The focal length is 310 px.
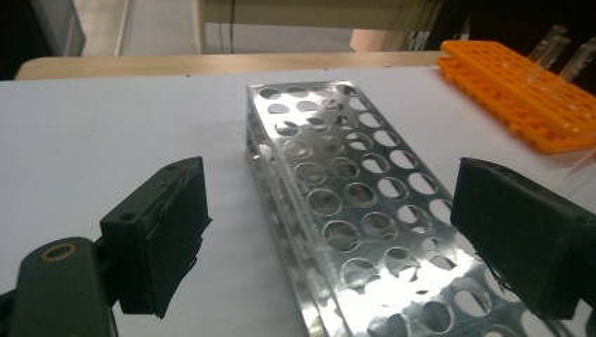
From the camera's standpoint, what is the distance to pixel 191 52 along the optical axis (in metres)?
1.975

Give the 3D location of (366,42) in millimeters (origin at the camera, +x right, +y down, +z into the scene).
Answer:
(483, -893, 2153)

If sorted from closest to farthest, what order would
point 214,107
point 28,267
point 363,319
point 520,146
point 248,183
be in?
1. point 28,267
2. point 363,319
3. point 248,183
4. point 214,107
5. point 520,146

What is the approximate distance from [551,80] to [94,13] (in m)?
2.773

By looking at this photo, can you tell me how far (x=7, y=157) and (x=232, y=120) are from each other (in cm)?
19.8

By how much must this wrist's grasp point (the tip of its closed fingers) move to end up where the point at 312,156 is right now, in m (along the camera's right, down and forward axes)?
(0.000, -0.010, 0.090)

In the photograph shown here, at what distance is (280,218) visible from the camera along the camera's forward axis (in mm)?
228

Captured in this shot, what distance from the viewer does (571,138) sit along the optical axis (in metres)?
0.350

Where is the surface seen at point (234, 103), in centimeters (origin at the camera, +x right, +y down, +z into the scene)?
(-7.6, -7.8, 36.5)

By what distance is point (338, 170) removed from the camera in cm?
19.5

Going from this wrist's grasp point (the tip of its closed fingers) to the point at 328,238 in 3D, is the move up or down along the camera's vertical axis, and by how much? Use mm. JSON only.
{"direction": "down", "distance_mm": 34}

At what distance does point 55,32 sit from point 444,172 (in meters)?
1.653

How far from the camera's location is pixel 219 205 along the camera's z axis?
0.828 ft

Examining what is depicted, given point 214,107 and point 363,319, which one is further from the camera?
point 214,107

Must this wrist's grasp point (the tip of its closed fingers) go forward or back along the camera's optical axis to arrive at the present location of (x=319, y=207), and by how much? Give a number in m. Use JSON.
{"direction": "forward", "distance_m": 0.060}

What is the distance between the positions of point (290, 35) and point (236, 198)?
2.361 metres

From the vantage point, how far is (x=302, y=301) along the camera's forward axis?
0.192 metres

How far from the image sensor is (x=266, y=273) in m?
0.215

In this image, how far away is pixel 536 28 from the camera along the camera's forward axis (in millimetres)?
1113

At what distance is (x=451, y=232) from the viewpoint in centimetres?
17.1

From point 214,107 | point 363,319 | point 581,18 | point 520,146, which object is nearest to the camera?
point 363,319

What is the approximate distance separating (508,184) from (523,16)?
1.476 m

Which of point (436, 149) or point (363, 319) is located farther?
point (436, 149)

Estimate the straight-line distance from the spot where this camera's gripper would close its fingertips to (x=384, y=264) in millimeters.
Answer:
68

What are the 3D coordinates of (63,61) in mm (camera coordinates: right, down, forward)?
(-317, -146, 410)

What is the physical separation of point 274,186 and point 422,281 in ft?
0.365

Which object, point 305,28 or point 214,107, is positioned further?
point 305,28
